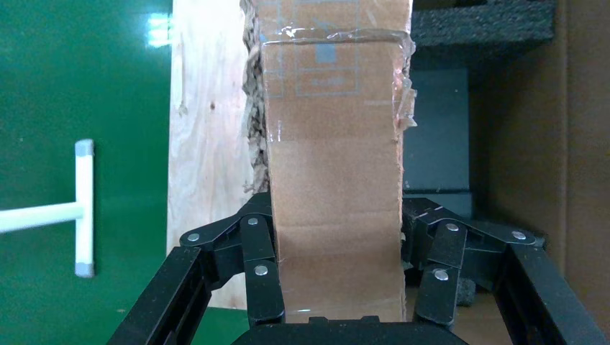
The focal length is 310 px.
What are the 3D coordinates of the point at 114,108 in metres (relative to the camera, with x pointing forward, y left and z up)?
(0.449, 0.277, 0.099)

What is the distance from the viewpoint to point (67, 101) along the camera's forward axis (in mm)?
457

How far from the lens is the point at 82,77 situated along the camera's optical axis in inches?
17.74

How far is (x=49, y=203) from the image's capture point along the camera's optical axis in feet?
1.56

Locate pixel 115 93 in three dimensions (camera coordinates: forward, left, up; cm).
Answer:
(44.6, 27.3, 11.9)

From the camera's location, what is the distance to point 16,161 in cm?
47.7

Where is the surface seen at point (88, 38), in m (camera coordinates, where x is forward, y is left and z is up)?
(0.444, 0.311, 0.198)

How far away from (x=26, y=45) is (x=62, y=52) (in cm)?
5.7

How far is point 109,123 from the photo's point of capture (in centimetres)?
45.2

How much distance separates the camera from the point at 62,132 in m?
0.46

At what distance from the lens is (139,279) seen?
0.47 metres

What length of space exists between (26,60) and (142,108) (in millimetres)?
196

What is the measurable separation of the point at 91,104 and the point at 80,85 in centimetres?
3.3

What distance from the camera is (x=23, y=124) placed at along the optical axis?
47.0cm

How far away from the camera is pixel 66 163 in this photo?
0.47m

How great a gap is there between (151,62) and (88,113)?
124mm

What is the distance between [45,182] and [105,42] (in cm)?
23.3
